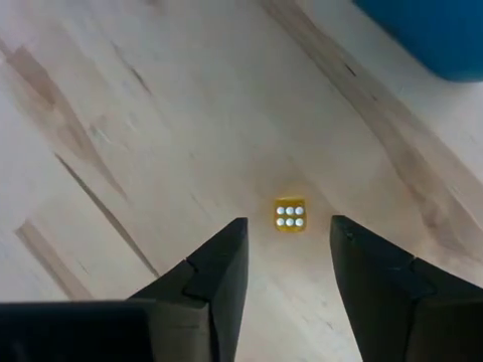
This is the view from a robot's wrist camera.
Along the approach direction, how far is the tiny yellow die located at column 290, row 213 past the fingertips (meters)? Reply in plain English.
Around 0.027 meters to go.
